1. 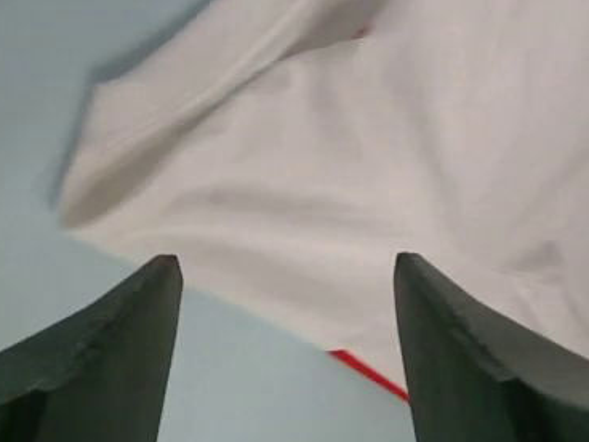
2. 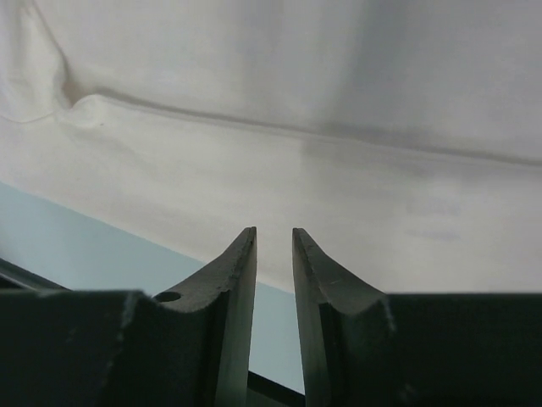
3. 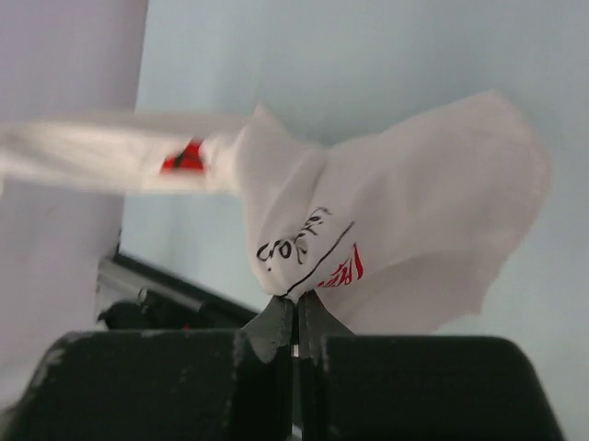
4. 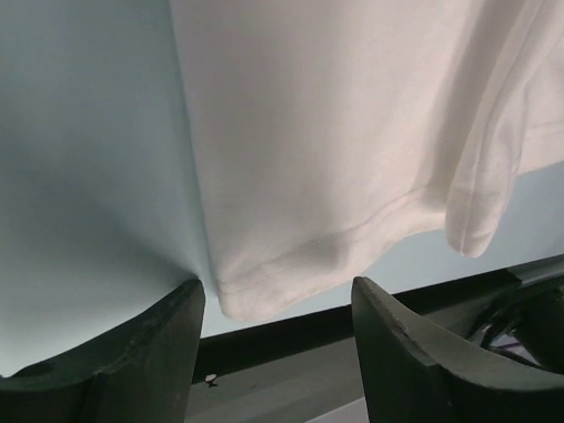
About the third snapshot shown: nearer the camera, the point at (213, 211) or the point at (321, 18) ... the point at (321, 18)
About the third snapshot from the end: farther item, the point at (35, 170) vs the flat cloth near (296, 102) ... the point at (35, 170)
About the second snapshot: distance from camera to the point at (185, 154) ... 248mm
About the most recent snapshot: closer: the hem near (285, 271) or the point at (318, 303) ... the hem near (285, 271)
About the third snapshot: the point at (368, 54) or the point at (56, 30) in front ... the point at (368, 54)
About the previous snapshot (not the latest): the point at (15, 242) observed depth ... 728mm
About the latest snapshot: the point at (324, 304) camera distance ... 206mm
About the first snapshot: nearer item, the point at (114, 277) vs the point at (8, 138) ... the point at (8, 138)
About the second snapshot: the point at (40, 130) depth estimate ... 295mm
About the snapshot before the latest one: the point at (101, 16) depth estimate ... 775mm
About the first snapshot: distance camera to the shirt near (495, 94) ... 312mm
